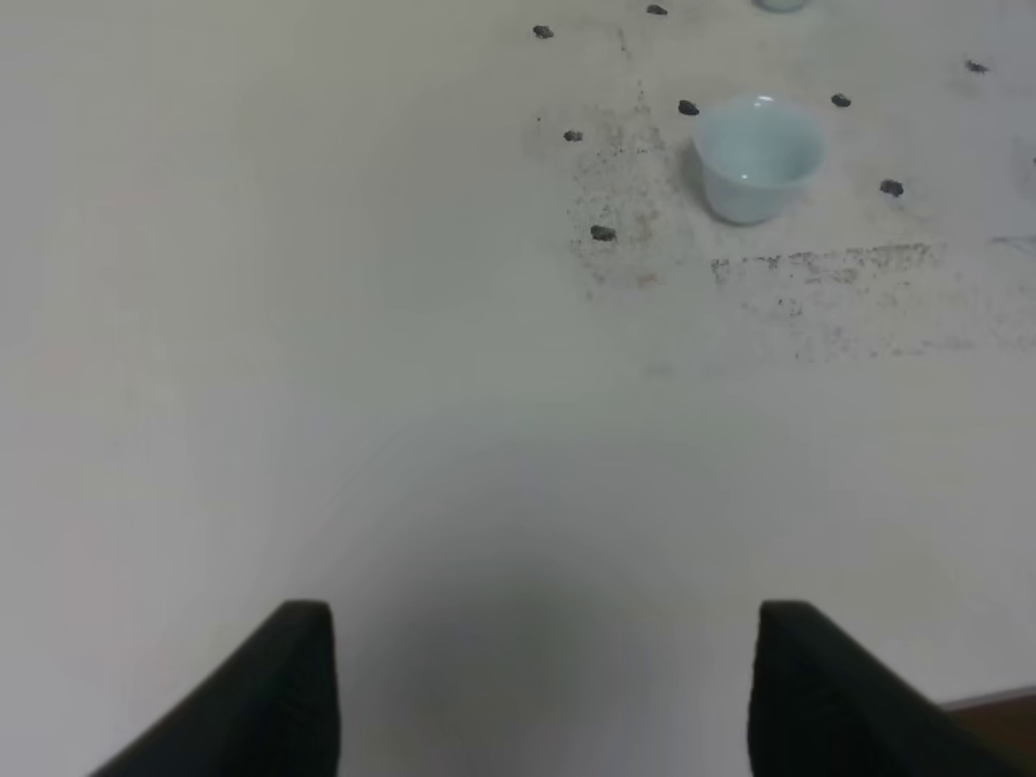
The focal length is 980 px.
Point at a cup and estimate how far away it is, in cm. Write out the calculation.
Location: (761, 146)
Opposite edges: (703, 169), (823, 144)
Apparent size = sqrt((823 - 703)**2 + (169 - 144)**2) = 123 px
Physical size ~ 5.2 cm
Distance = focal length * physical size / apparent size = 980 * 5.2 / 123 = 41.4 cm
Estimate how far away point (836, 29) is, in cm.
53.0
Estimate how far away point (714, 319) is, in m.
0.418
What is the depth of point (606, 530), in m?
0.361
